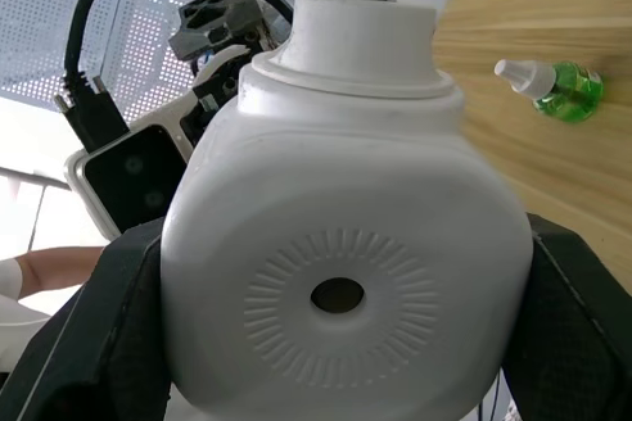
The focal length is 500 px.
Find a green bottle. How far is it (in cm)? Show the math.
Location: (563, 90)
Edge pixels: (495, 67), (598, 101)
Span in pixels = √((598 − 495)² + (101 − 67)²) = 108 px
Real span ≈ 8.3 cm
Depth = focal length × real span ÷ span in pixels = 500 × 8.3 ÷ 108 = 38.4 cm
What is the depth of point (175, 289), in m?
0.075
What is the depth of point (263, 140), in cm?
7.1
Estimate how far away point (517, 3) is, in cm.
51.4
